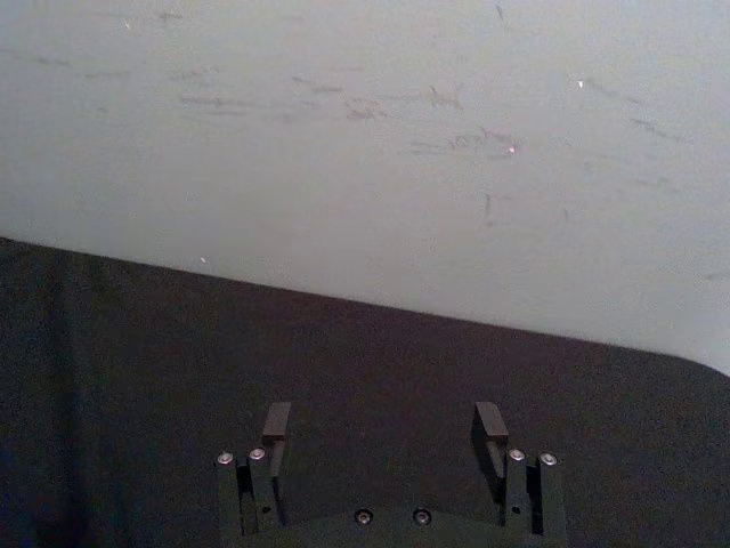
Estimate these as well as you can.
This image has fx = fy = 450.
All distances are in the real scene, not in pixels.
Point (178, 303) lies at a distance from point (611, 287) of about 37cm.
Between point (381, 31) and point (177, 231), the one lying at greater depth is point (177, 231).
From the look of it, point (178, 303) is 38cm from the camera.
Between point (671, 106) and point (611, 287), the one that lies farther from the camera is point (611, 287).
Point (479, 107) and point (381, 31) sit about 9cm from each other.
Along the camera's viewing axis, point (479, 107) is 33cm out.
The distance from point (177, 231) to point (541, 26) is 35cm.
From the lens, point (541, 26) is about 30cm away.
